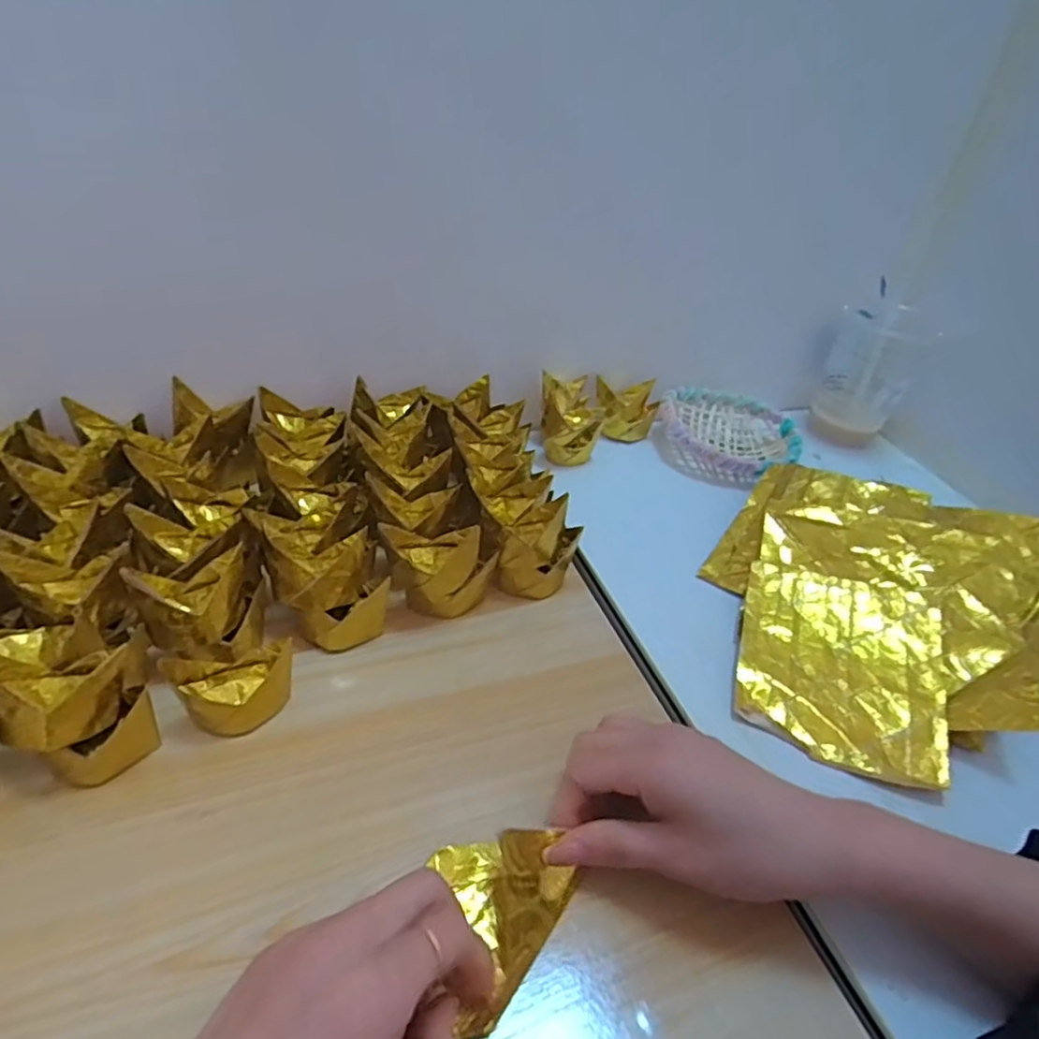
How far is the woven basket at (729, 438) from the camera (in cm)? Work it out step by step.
Opposite edges: (658, 420), (799, 456)
Actual size ≈ 13.4 cm
Size in pixels = √((799 - 658)² + (456 - 420)²) = 146 px
Focal length ≈ 650 px
Distance = focal length · actual size / size in pixels = 650 · 13.4 / 146 = 59.7 cm
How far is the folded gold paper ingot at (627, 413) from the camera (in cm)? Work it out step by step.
Opposite edges: (598, 375), (645, 438)
Actual size ≈ 7.1 cm
Size in pixels = √((645 - 598)² + (438 - 375)²) = 79 px
Distance = focal length · actual size / size in pixels = 650 · 7.1 / 79 = 58.4 cm
